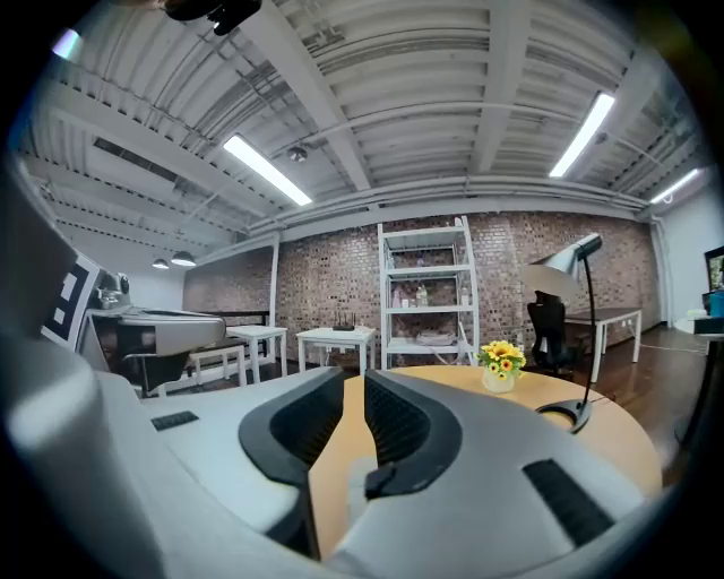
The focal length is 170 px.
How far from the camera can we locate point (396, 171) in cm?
224.0

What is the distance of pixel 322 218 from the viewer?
297.5 cm

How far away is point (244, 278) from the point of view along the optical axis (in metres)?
3.41

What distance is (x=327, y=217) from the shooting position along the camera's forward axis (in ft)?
9.66

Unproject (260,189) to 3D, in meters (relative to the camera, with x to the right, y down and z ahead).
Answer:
(-1.509, -1.454, 2.292)

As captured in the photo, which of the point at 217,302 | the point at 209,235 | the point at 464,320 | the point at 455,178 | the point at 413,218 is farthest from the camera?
the point at 217,302

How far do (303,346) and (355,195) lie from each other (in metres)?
2.06

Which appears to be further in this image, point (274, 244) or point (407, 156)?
point (274, 244)

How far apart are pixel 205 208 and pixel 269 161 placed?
202.5 cm

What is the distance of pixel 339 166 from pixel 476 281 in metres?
2.47

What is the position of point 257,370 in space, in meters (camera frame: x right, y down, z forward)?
(-1.147, 1.029, 1.680)

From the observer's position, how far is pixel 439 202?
2.32 m

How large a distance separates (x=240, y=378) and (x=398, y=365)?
6.378 feet

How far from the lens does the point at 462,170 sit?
6.739 feet

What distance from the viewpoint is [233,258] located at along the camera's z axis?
366.0cm

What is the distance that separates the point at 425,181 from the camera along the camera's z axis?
193.3cm

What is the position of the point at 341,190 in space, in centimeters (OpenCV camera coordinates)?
(-25.7, -151.0, 262.5)

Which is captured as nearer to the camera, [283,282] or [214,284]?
[283,282]

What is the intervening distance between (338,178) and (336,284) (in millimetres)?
1650

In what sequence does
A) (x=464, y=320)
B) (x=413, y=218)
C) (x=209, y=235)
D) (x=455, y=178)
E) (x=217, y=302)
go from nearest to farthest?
(x=455, y=178) → (x=464, y=320) → (x=413, y=218) → (x=209, y=235) → (x=217, y=302)

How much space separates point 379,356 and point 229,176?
3.41 meters

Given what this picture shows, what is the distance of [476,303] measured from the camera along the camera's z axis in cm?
151.9

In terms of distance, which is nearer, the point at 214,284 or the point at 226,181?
the point at 226,181
